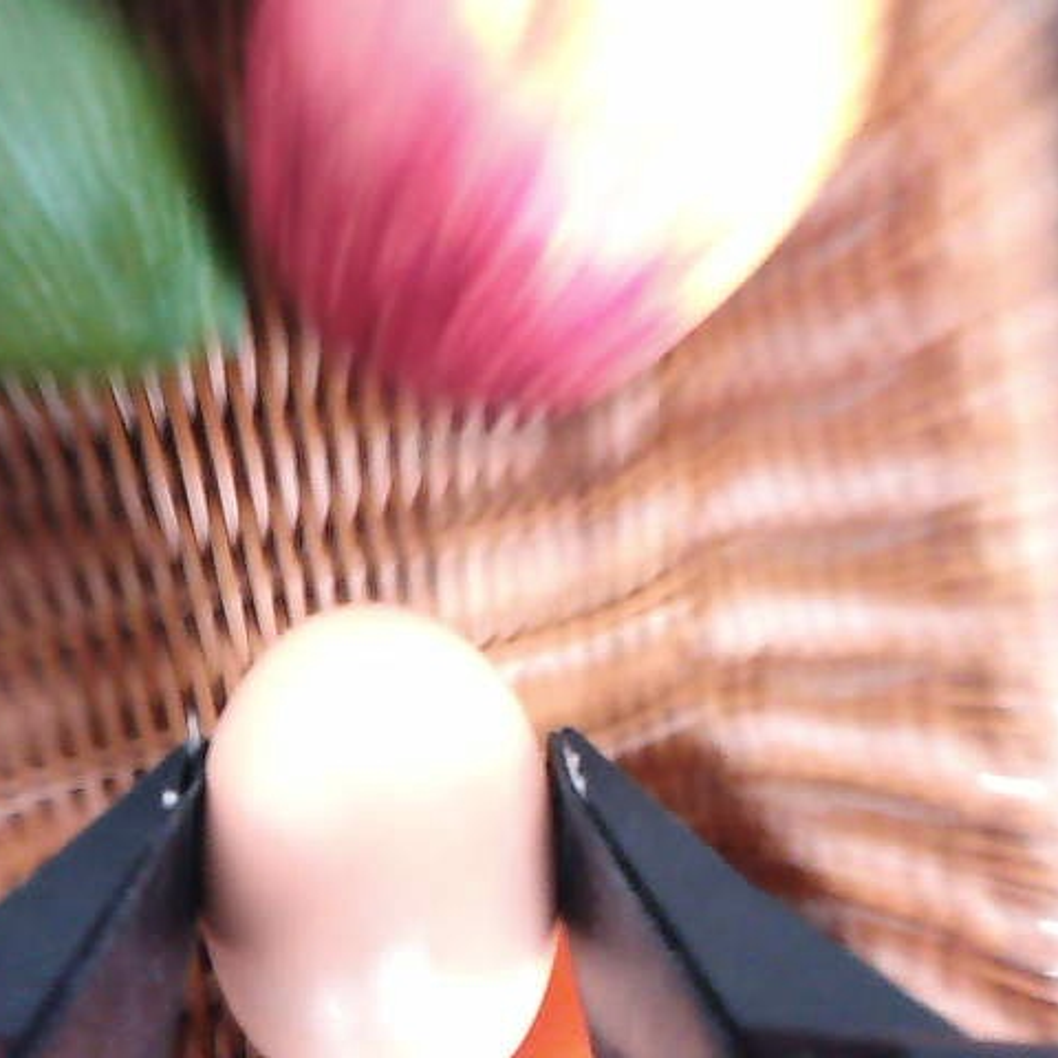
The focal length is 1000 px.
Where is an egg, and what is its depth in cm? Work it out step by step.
Position in the image: (382, 882)
Edges: (206, 832), (549, 832)
Span in pixels = 549 - 206 = 343 px
True span ≈ 3.8 cm
Distance = focal length · true span / span in pixels = 1000 · 3.8 / 343 = 11.1 cm
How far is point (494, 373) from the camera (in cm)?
13.1
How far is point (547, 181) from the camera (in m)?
0.12
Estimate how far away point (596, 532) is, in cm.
19.3
